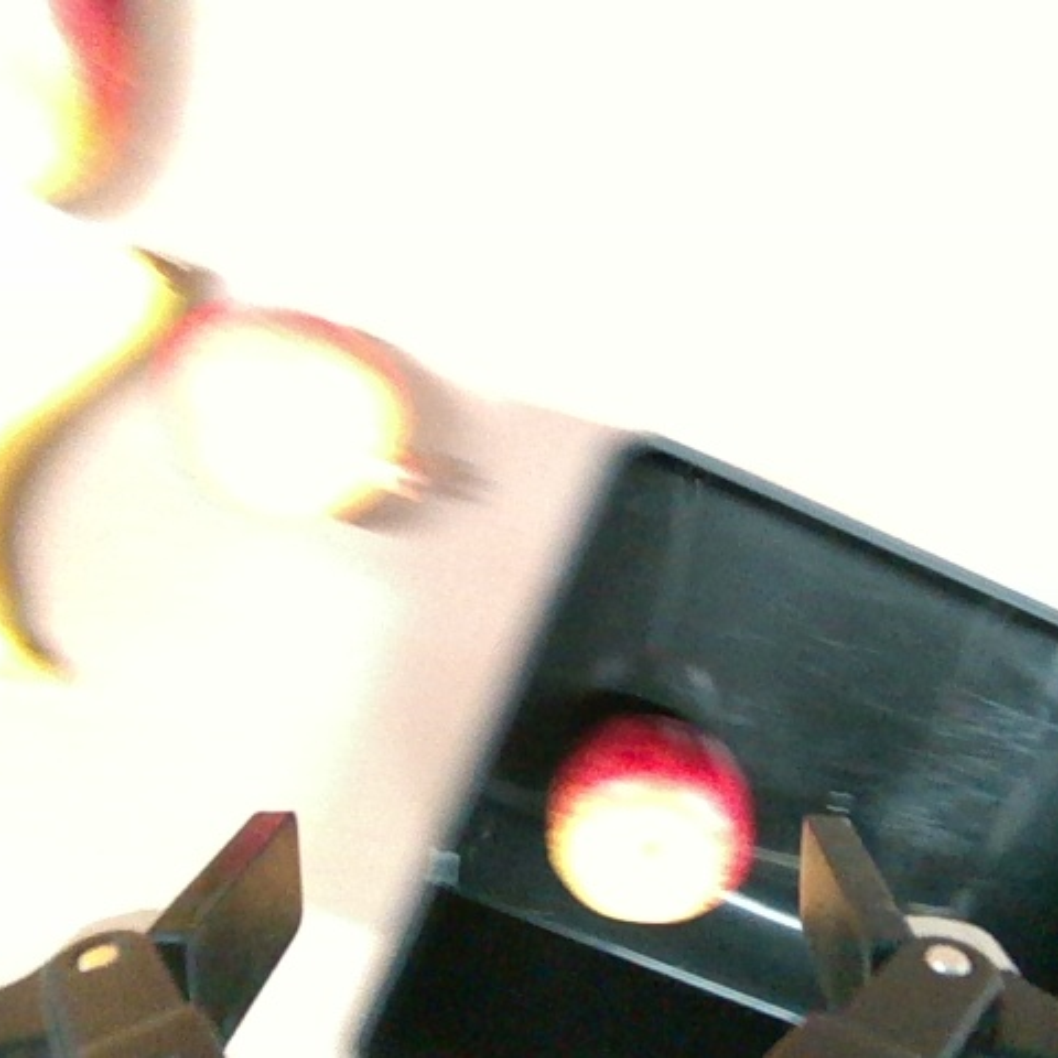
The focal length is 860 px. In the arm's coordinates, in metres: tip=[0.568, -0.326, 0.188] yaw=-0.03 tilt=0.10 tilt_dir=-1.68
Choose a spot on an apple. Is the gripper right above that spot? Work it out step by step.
Apple: pixel (649, 818)
Where the gripper would land: (583, 600)
Offset right in the image: about 0.024 m
Offset up in the image: about -0.064 m
Image right, in the arm's axes = (cos(yaw), sin(yaw)) = (cos(-0.03), sin(-0.03)) = (1.000, -0.030)
Image up, in the arm's axes = (-sin(yaw), cos(yaw)) = (0.030, 1.000)
Move = offset right * image right + offset up * image up = 0.024 * (1.000, -0.030) + (-0.064) * (0.030, 1.000) = (0.022, -0.065) m
Target = tip + move = (0.568, -0.326) + (0.022, -0.065) = (0.590, -0.391) m
Distance to move = sqrt(0.022^2 + (-0.065)^2) = 0.069 m
Lined up (within 0.02 m)? 0.069 >= 0.02, so no
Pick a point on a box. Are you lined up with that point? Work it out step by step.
Box: pixel (951, 686)
Where the gripper would land: (583, 600)
Offset right in the image: about 0.154 m
Offset up in the image: about -0.039 m
Image right, in the arm's axes = (cos(yaw), sin(yaw)) = (cos(-0.03), sin(-0.03)) = (1.000, -0.030)
Image up, in the arm's axes = (-sin(yaw), cos(yaw)) = (0.030, 1.000)
Move = offset right * image right + offset up * image up = 0.154 * (1.000, -0.030) + (-0.039) * (0.030, 1.000) = (0.153, -0.044) m
Target = tip + move = (0.568, -0.326) + (0.153, -0.044) = (0.721, -0.370) m
Distance to move = sqrt(0.153^2 + (-0.044)^2) = 0.159 m
Lined up (within 0.02 m)? 0.159 >= 0.02, so no
